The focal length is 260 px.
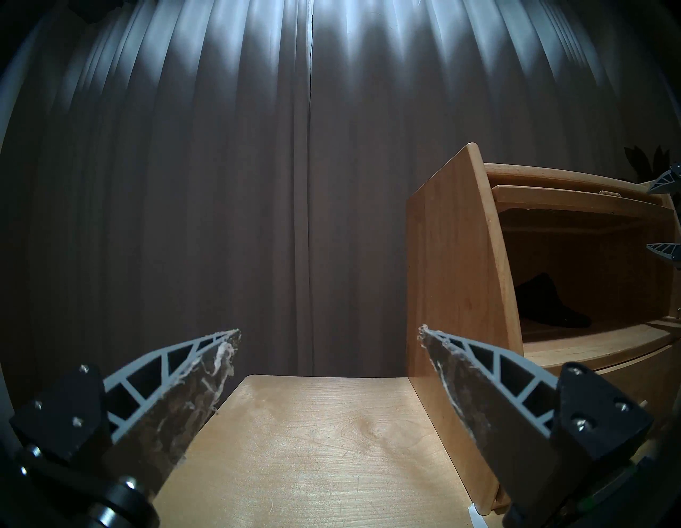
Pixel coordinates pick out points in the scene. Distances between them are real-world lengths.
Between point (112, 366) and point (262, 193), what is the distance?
1.119 metres

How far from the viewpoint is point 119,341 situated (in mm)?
1077

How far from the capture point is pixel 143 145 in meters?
1.116

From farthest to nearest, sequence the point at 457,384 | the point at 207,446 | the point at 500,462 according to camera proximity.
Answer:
the point at 207,446 → the point at 457,384 → the point at 500,462

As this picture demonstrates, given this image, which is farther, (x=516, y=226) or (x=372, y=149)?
(x=372, y=149)

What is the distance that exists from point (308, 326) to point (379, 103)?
105.1cm

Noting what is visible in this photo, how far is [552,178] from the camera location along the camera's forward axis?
0.890ft

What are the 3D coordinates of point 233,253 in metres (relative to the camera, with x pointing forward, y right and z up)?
(1.089, -0.443, 0.041)

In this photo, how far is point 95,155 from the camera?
3.689 feet

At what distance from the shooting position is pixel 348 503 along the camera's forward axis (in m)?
0.239

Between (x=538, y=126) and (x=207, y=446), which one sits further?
(x=538, y=126)

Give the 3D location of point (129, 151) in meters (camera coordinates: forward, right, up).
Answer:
(1.116, -1.029, 0.555)

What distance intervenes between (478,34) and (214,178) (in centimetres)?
156.9

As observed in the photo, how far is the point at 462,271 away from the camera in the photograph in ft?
0.970

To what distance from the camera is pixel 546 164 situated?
1.072 m

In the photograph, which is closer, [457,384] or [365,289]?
[457,384]

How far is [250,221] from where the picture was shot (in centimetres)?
109.6

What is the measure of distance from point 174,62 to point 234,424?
5.495ft

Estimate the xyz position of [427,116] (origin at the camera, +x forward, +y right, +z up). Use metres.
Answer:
(1.127, 0.417, 0.675)

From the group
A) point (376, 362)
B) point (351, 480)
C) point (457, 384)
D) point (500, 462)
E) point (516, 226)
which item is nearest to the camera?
point (500, 462)

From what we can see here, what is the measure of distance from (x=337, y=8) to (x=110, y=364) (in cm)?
215.3

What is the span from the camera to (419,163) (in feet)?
3.665

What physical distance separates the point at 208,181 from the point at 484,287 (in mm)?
1179
